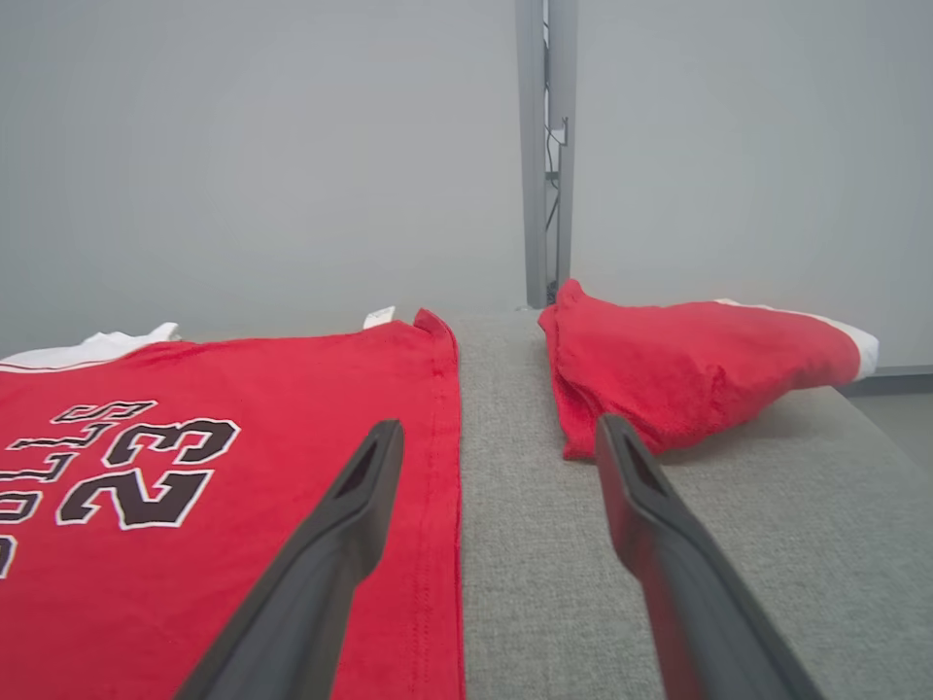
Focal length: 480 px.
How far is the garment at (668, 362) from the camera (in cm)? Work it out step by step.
Actual span ≈ 17.7 cm
Opposite edges: (551, 370), (878, 348)
Apparent span = √((878 - 551)² + (370 - 348)²) = 328 px
Distance = focal length × actual span / apparent span = 480 × 17.7 / 328 = 25.9 cm
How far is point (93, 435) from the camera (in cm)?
30.9
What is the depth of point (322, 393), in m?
0.333
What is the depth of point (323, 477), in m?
0.262
